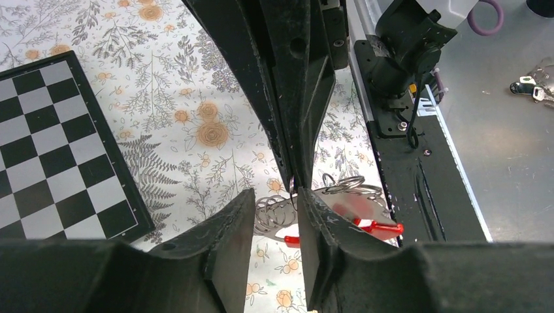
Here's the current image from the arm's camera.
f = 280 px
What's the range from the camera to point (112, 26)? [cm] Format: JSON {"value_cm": 47.9}
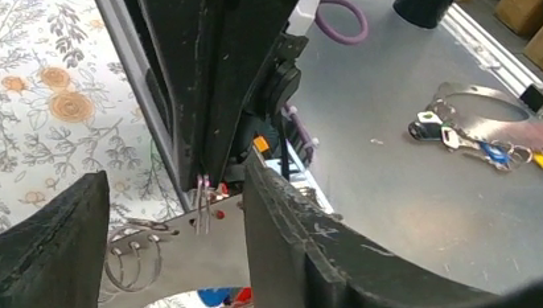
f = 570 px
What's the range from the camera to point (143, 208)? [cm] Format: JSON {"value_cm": 44.2}
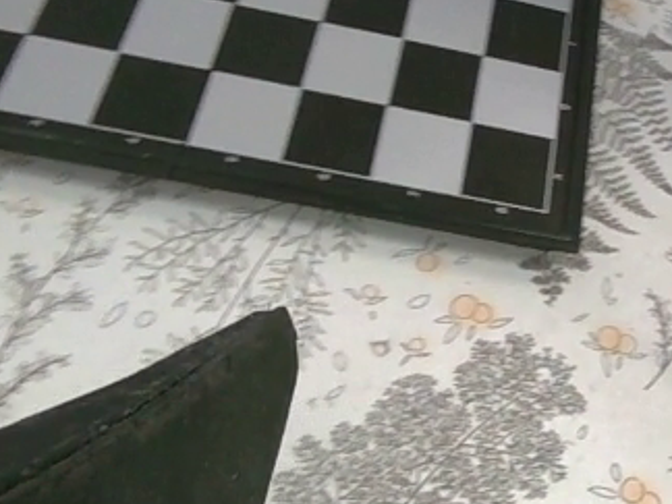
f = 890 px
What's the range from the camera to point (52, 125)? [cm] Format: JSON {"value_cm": 36.9}
